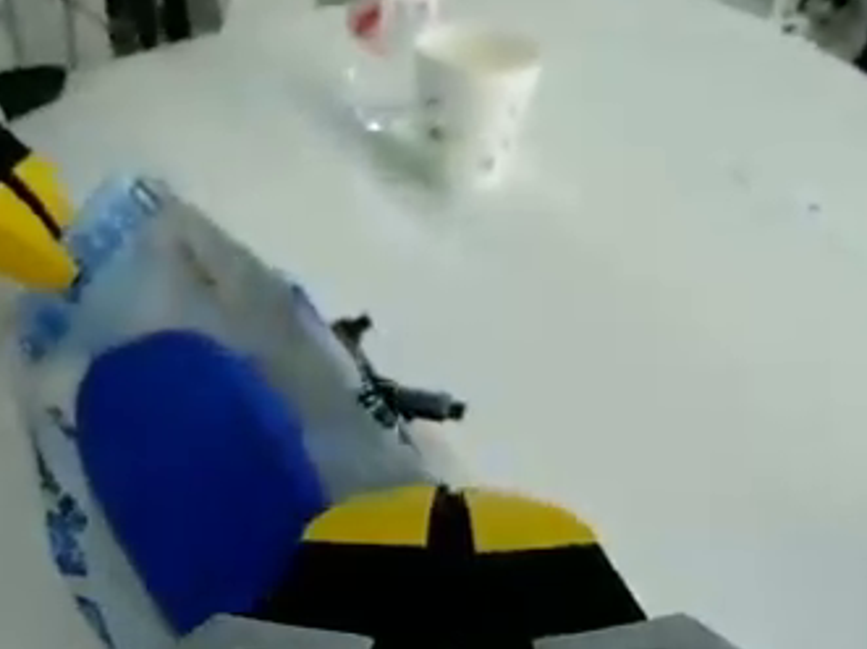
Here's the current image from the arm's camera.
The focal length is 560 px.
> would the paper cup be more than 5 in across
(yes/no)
No
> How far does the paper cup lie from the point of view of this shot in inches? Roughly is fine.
Its depth is about 10 in.
